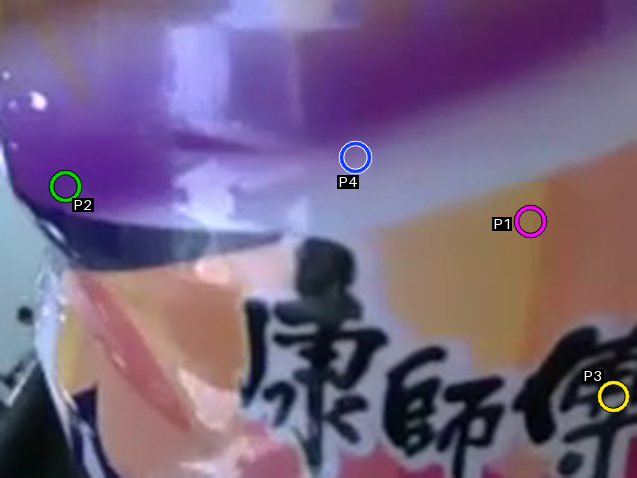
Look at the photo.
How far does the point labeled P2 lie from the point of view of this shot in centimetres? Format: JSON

{"result_cm": 6.5}

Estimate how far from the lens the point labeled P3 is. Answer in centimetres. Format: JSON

{"result_cm": 6.2}

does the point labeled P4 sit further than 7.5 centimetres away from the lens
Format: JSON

{"result": false}

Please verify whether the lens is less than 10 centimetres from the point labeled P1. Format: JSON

{"result": true}

